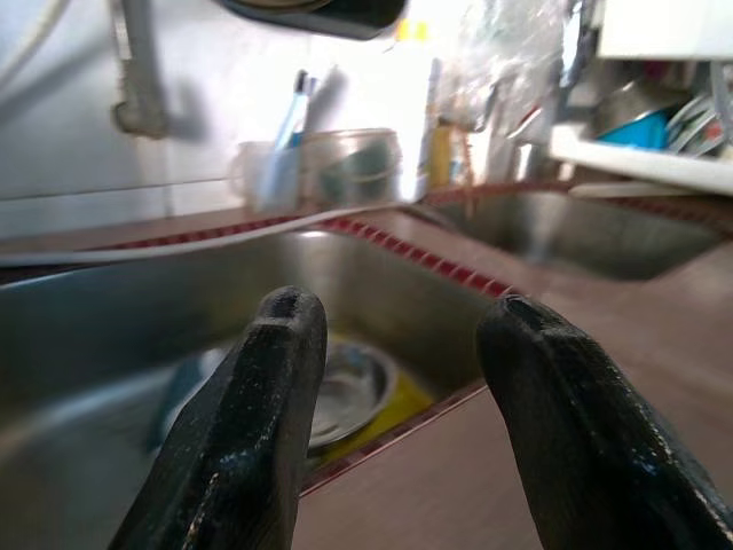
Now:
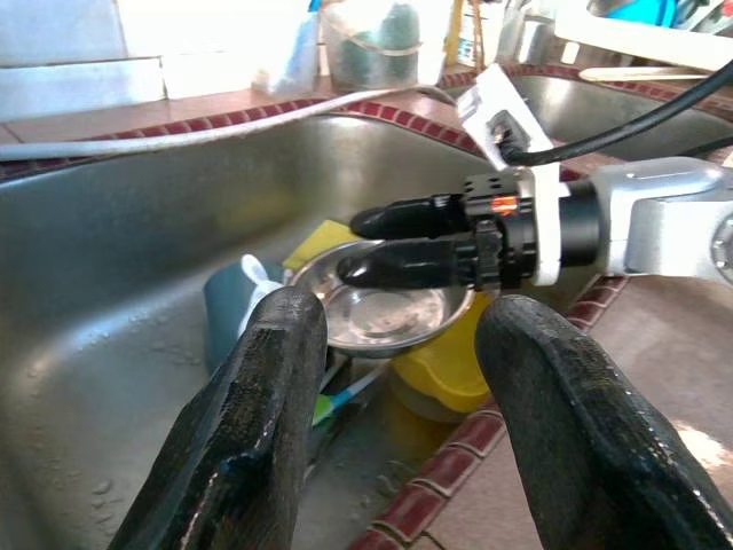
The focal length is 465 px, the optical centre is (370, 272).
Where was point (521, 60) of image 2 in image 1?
[517, 178]
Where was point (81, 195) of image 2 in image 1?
[74, 293]
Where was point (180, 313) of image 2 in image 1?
[151, 398]
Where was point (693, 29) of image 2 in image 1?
[681, 150]
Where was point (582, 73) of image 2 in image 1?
[572, 190]
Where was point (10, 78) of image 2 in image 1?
[44, 204]
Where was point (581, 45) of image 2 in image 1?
[577, 165]
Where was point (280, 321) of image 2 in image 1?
on the gripper
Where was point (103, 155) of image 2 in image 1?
[97, 262]
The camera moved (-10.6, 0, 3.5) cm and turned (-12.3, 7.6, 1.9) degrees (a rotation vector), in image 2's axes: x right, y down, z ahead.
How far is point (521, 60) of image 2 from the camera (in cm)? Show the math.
Match in image 1: (517, 178)
Lens distortion: small
Corrected for the turn = (517, 178) rotated by (12.3, -7.6, -1.9) degrees = (454, 69)
Disparity in x = 454 - 521 = -67 px
Pixels from centre = 454 - 370 = 84 px
Depth = (focal length · move right - pixels from centre · move ahead) / disparity = (465 · (-10.6) - 84 · 3.5) / (-67) = (-4929 - 294) / (-67) = -5223 / (-67) = 78.0 cm
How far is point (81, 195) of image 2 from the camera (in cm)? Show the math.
Match in image 1: (74, 293)
Lens distortion: small
Corrected for the turn = (74, 293) rotated by (12.3, -7.6, -1.9) degrees = (-26, 201)
Disparity in x = -26 - 81 = -107 px
Pixels from centre = -26 - 370 = -396 px
Depth = (focal length · move right - pixels from centre · move ahead) / disparity = (465 · (-10.6) - (-396) · 3.5) / (-107) = (-4929 - (-1386)) / (-107) = -3543 / (-107) = 33.1 cm
